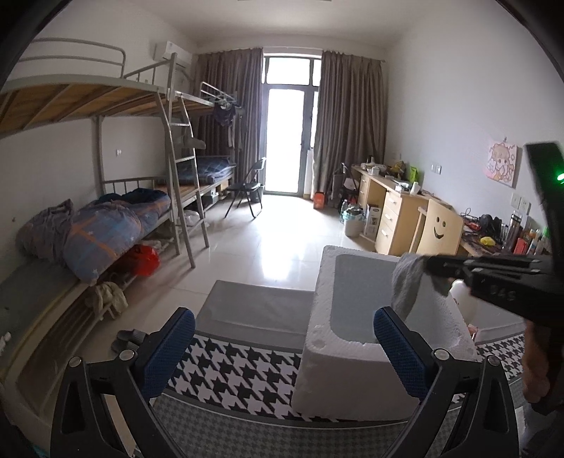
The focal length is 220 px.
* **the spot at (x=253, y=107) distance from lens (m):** 3.00
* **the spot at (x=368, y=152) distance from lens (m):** 3.24
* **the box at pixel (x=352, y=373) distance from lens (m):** 0.15
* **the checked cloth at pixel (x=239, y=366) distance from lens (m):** 0.29
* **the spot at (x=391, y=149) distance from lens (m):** 2.85
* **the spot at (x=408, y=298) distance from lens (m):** 0.17
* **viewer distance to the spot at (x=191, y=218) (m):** 2.09
